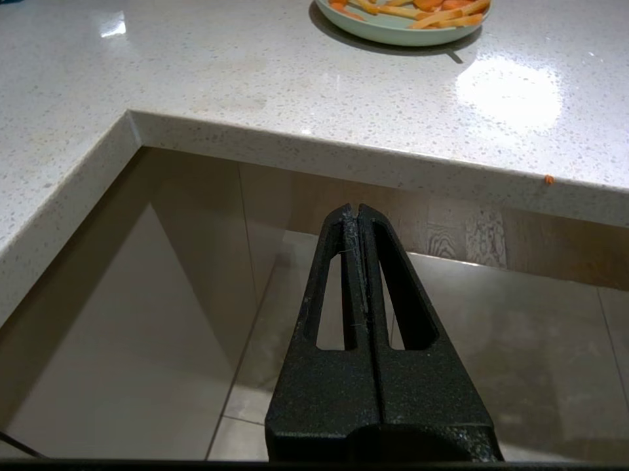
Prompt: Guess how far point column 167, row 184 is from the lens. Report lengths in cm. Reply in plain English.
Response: From the lens, point column 167, row 184 is about 45.4 centimeters away.

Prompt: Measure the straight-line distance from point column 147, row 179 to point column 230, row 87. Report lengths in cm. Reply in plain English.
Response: The distance separating point column 147, row 179 and point column 230, row 87 is roughly 12.4 centimeters.

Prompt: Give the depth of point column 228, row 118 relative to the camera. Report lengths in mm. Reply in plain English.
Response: In camera coordinates, point column 228, row 118 has a depth of 333 millimeters.

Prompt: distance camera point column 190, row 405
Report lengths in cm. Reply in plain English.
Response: Measured from the camera, point column 190, row 405 is 68.9 centimeters away.

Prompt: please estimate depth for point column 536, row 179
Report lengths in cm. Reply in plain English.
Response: In camera coordinates, point column 536, row 179 has a depth of 30.8 centimeters.

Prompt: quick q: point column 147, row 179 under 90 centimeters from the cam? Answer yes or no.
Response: yes

